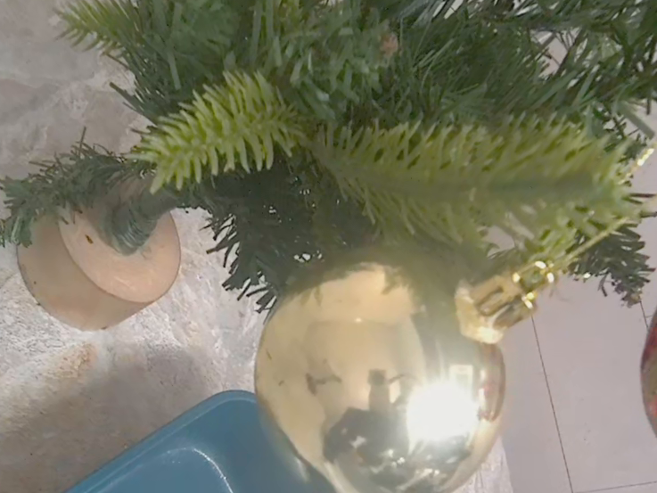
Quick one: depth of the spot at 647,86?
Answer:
16.7 centimetres
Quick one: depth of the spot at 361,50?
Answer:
15.3 centimetres
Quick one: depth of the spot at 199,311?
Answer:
40.7 centimetres
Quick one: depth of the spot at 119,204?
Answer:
31.5 centimetres
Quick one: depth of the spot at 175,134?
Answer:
13.2 centimetres
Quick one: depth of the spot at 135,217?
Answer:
30.8 centimetres
